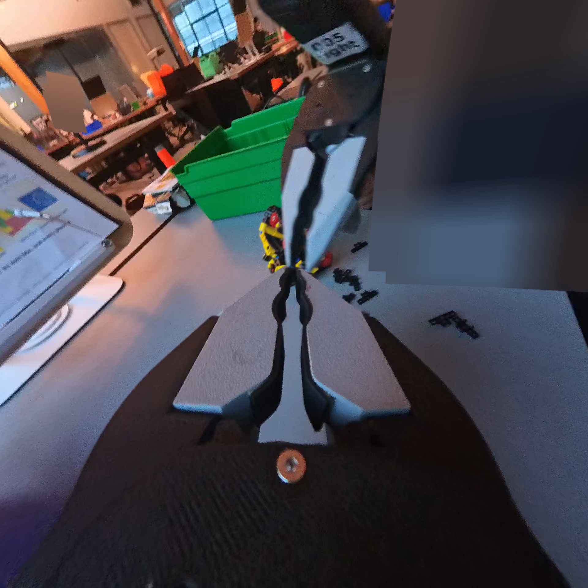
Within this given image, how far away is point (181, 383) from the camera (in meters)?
0.070

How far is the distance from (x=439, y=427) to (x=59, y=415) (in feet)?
1.167

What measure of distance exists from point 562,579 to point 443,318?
0.179m

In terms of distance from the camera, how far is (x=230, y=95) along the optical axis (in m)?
2.541

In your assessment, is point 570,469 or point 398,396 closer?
point 398,396

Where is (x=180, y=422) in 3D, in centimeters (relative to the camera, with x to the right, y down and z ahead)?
(-2.8, 3.2, 6.1)

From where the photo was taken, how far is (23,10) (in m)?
4.127

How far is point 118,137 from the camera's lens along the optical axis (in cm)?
170.7

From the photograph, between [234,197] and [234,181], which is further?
[234,197]

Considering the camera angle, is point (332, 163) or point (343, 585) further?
point (332, 163)

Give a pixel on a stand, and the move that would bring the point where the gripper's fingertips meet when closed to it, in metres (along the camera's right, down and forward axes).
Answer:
[92,301], offset (-0.319, 0.026, 0.238)

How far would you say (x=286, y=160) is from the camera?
216mm

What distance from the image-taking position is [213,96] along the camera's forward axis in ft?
8.296

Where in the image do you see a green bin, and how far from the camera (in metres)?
(235, 178), 0.379 metres

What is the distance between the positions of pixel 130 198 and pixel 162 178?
7.792 feet

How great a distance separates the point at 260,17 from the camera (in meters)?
4.378

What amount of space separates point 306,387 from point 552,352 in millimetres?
192

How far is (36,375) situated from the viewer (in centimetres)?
31.3

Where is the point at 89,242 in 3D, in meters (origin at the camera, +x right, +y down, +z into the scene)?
(-0.274, -0.069, 0.332)
